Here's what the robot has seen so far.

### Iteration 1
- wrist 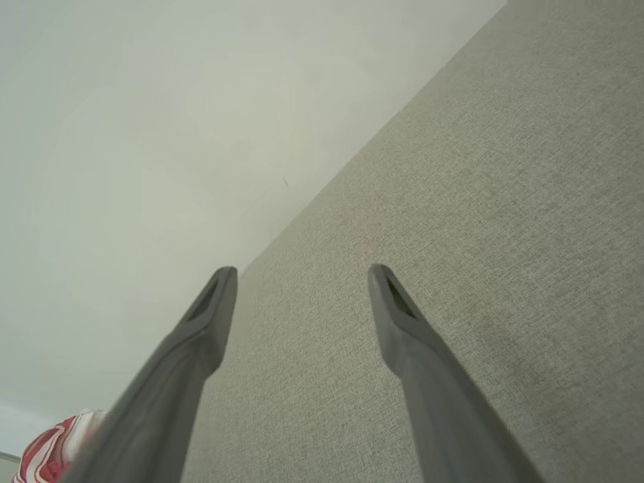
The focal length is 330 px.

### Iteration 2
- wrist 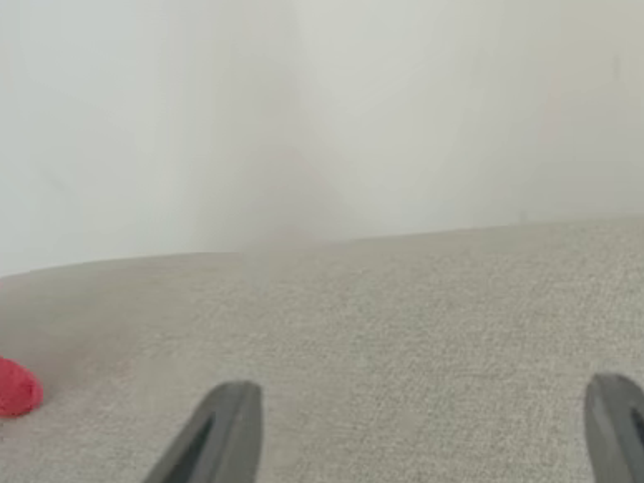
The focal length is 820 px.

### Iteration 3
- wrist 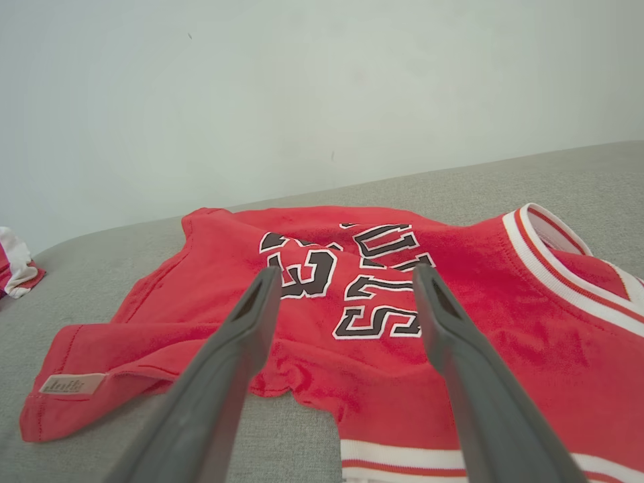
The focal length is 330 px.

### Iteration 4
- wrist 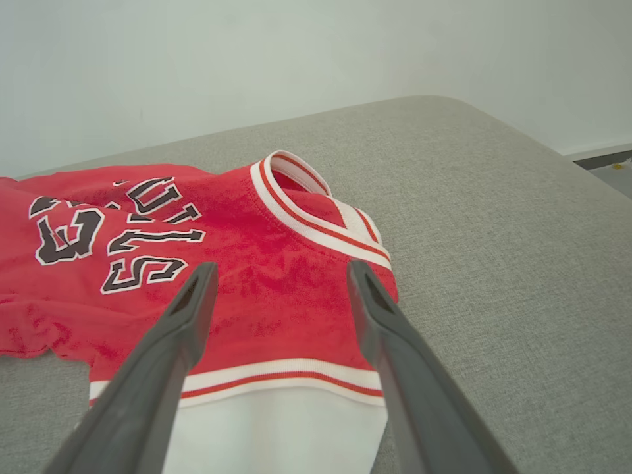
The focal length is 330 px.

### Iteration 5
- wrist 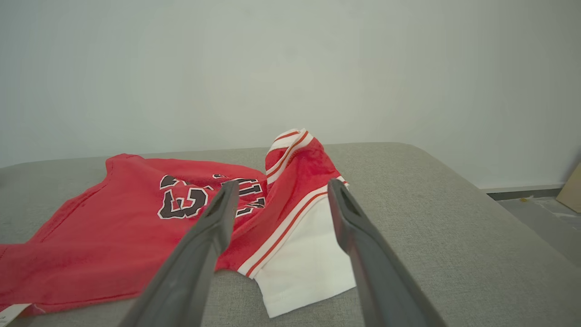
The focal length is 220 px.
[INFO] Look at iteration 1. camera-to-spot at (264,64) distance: 53.7 cm
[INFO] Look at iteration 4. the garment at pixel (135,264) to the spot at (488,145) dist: 34.8 cm
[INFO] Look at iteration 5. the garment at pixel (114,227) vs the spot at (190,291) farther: the garment at pixel (114,227)
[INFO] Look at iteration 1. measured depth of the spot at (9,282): 71.7 cm
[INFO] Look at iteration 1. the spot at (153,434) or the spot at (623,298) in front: the spot at (153,434)
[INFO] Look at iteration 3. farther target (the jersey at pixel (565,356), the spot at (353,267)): the spot at (353,267)
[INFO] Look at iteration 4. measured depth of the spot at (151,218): 25.2 cm
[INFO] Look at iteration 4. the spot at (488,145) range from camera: 34.9 cm
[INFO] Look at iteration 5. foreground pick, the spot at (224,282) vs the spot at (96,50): the spot at (224,282)
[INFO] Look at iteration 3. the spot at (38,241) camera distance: 92.2 cm
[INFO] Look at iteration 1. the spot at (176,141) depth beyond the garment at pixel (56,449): 14.9 cm
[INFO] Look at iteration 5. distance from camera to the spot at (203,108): 62.5 cm
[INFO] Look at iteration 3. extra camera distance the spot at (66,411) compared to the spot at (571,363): 7.9 cm
